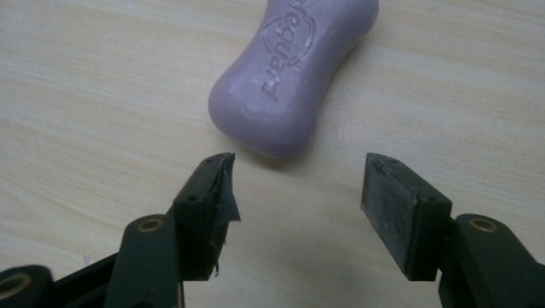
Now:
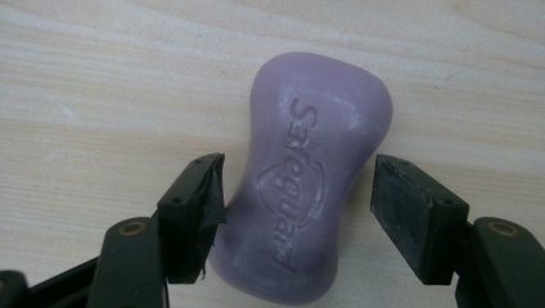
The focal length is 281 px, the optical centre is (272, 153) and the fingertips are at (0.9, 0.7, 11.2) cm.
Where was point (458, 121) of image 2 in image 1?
[438, 42]
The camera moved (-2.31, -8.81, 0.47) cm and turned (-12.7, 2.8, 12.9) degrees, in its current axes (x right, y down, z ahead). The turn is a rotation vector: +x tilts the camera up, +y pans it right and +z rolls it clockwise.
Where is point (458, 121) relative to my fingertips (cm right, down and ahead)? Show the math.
Match in image 1: (438, 42)
Lens distortion: small
Without the rotation = (438, 42) rotated by (12.7, -2.8, -12.9) degrees = (402, -72)
Shift in y = -72 - 121 = -193 px
Pixels from centre = -72 - 153 = -225 px
Depth = (focal length × move down - pixels from centre × move ahead) / shift = (281 × (-8.81) - (-225) × 0.47) / (-193) = (-2475.61 - (-105.75)) / (-193) = -2369.86 / (-193) = 12.3 cm
Right of the camera ≈ 8.3 cm
Down from the camera ≈ -1.4 cm
Offset = (right, down, depth) - fingertips = (8.3, -1.4, 12.3) - (0.9, 0.7, 11.2) = (7.4, -2.1, 1.1) cm
Between the fingers? no
